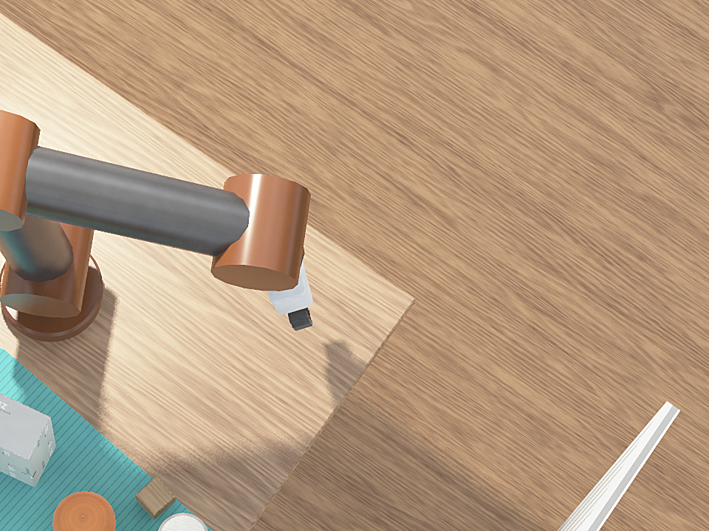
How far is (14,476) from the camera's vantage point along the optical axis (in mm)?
3341

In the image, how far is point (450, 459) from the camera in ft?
13.608

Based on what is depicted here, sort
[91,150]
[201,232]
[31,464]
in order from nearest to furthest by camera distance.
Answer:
[201,232] < [31,464] < [91,150]

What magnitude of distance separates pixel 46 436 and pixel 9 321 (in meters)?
0.222

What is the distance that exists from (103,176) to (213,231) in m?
0.149

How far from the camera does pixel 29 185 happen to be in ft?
9.594

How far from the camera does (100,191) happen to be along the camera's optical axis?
9.703 ft

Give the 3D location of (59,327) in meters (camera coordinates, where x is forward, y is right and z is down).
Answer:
(3.381, -0.386, 0.081)

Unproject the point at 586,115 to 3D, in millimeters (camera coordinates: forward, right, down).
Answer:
(4326, 389, -252)

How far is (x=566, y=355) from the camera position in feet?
13.810

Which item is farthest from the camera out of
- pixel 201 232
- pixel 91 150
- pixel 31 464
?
pixel 91 150

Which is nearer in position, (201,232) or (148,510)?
(201,232)

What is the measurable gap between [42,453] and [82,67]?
1.156 metres

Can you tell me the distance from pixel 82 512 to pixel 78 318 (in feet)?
0.880

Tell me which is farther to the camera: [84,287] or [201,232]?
[84,287]

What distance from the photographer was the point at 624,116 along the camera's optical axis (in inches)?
170.48

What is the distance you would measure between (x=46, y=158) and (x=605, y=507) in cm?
81.3

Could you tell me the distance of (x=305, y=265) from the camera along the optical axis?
11.366 feet

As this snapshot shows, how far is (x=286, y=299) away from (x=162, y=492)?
0.326 metres

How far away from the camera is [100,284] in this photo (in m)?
3.401

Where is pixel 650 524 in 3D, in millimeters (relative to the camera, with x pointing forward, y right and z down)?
(4142, 474, 416)

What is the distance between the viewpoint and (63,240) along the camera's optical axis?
10.476ft

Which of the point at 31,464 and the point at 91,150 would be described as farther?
the point at 91,150
